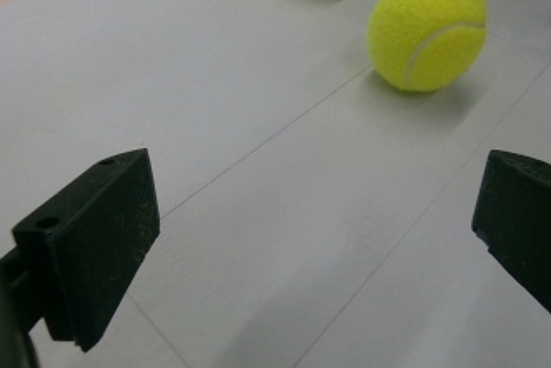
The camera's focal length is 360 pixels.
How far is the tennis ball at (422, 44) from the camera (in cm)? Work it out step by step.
Real size ≈ 6.1 cm
Opposite edges: (368, 44), (481, 44)
Size in the image = 481 − 368 = 113 px
Distance from the camera = focal length × real size / size in the image = 360 × 6.1 / 113 = 19.4 cm
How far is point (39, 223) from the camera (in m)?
0.063
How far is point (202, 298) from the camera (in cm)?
14.6
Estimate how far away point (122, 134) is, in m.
0.208
